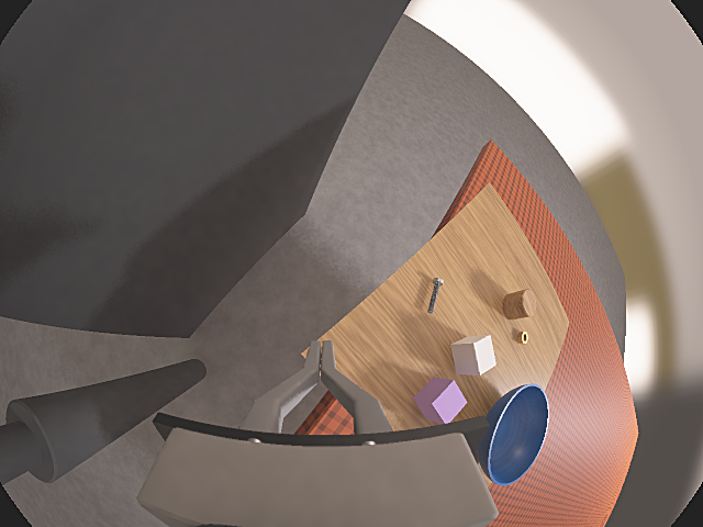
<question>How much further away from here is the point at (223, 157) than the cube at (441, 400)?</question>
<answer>The camera's distance to the point at (223, 157) is greater than its distance to the cube at (441, 400) by 0.123 m.</answer>
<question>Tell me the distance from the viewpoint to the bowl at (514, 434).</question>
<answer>In this image, the depth of the bowl at (514, 434) is roughly 0.242 m.</answer>
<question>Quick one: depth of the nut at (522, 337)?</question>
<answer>In this image, the depth of the nut at (522, 337) is roughly 0.287 m.</answer>
